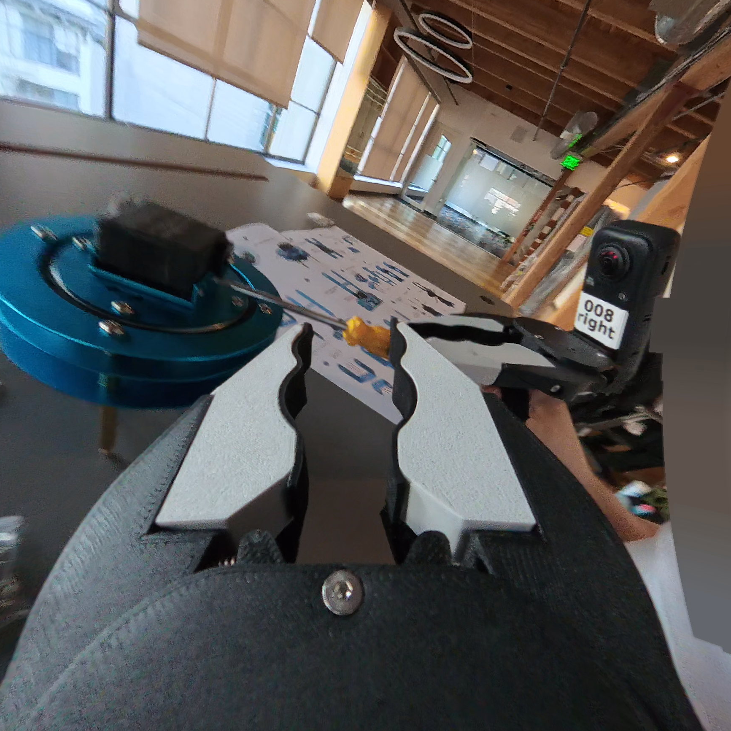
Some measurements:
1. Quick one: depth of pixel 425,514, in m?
0.070 metres or so.
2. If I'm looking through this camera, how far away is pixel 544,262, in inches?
Depth: 164.3 inches.
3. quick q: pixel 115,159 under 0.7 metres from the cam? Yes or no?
Yes.
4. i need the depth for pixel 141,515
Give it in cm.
6.4 centimetres from the camera.
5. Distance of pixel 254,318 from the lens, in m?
That's 0.171 metres.
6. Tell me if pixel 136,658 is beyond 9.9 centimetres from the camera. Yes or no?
No.
